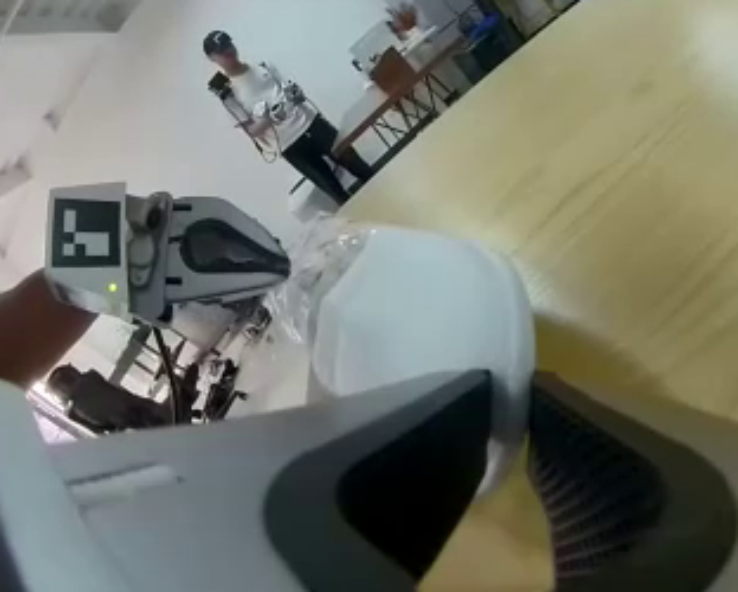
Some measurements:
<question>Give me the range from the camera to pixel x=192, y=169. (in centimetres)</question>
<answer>approx. 339.1 cm</answer>
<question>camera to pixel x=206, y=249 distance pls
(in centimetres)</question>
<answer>approx. 34.3 cm</answer>
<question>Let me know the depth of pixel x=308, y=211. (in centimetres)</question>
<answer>approx. 310.8 cm</answer>
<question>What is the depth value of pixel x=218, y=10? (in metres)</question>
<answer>approx. 2.611 m</answer>
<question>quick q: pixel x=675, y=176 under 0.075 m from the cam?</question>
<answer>no</answer>
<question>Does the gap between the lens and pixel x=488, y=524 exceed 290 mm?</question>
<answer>no</answer>
